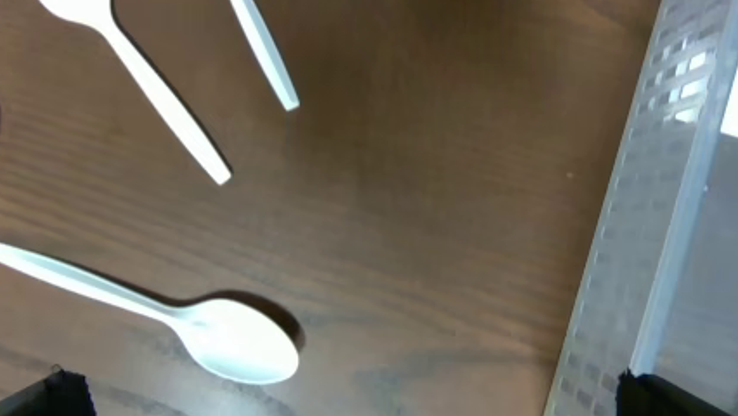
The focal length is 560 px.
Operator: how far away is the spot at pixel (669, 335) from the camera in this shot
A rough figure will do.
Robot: Roughly 12 inches.
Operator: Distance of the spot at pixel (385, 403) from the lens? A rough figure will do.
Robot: About 12 inches from the camera.
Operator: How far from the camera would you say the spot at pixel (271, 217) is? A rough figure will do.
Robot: 11 inches from the camera.
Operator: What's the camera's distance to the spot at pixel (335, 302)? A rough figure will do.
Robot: That's 12 inches.
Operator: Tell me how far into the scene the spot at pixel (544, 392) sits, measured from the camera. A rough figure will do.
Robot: Roughly 12 inches.
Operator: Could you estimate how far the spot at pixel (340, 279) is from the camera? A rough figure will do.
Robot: Close to 12 inches.
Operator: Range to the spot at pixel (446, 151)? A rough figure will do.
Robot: 12 inches from the camera.
